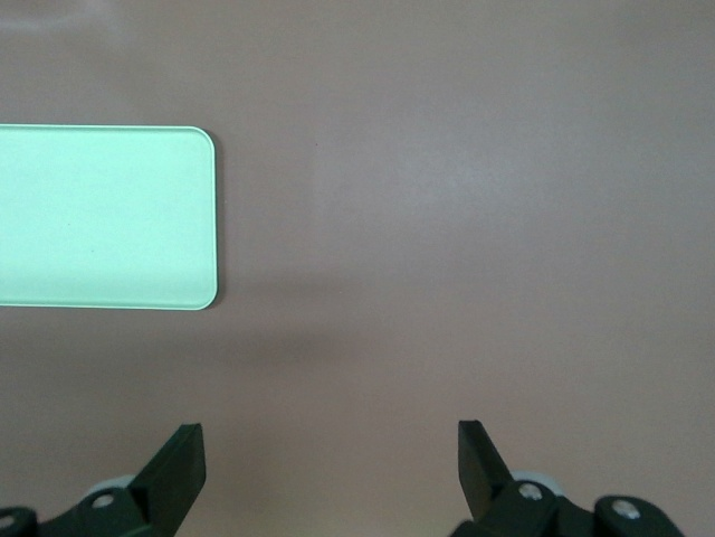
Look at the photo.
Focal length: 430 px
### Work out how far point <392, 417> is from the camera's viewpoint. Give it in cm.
Estimated at 66.2 cm.

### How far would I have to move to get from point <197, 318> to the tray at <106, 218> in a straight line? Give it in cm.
Around 19.7 cm.

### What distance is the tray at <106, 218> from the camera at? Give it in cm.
I'd say 63.3 cm.

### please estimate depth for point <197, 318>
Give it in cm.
I'd estimate 65.3 cm.

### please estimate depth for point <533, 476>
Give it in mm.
Point <533, 476> sits about 661 mm away.

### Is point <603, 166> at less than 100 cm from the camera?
Yes.

